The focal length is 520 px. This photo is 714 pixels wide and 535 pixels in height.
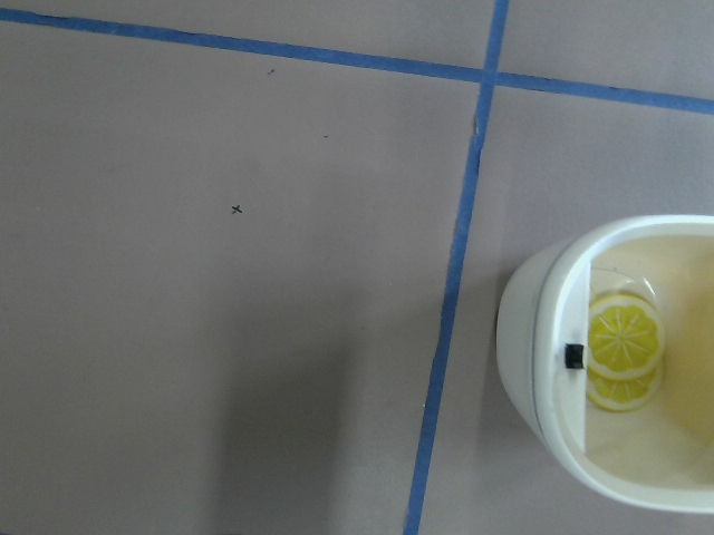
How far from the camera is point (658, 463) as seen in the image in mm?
330

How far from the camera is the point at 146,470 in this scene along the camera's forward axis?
0.384 meters

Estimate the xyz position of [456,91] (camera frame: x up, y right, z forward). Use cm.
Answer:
(12.8, 7.2, 38.0)

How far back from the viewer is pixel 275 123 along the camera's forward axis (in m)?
0.389

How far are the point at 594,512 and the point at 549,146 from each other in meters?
0.260

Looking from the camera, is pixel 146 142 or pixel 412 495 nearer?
pixel 412 495

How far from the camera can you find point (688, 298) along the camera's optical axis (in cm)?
34.2

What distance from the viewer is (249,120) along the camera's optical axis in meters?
0.391

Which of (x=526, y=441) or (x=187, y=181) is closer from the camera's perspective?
(x=526, y=441)

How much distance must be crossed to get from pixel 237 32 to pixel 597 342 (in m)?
0.350

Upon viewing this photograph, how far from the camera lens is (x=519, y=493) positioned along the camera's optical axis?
0.364 metres

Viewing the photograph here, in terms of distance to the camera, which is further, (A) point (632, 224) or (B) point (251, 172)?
(B) point (251, 172)

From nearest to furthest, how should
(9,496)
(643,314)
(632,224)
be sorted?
1. (632,224)
2. (643,314)
3. (9,496)

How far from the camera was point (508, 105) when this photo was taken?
14.83 inches

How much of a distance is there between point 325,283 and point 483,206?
0.422ft

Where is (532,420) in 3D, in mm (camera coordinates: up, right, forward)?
(-78, 88, 260)

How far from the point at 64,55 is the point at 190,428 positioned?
308 mm

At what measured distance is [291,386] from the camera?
1.244ft

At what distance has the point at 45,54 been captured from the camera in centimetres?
40.7

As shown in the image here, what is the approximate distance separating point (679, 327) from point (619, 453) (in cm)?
9.5

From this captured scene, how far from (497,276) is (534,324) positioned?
13.1cm

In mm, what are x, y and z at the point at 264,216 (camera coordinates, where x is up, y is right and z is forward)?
(37, -70, 387)

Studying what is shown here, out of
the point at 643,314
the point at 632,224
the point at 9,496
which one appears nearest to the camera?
the point at 632,224
